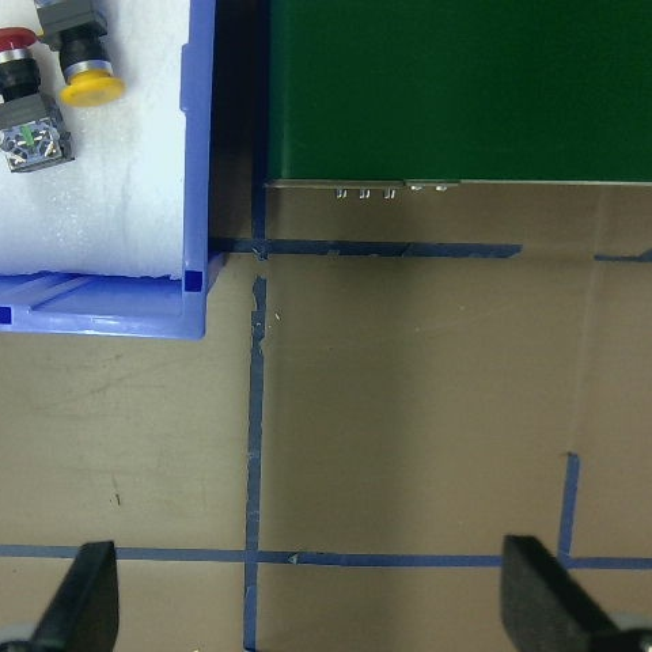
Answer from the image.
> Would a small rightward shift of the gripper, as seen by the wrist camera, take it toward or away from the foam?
away from
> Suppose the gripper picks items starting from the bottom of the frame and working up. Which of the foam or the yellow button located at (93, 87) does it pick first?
the foam
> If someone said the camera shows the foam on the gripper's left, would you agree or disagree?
agree
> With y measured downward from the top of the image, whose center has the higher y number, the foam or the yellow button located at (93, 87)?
the foam
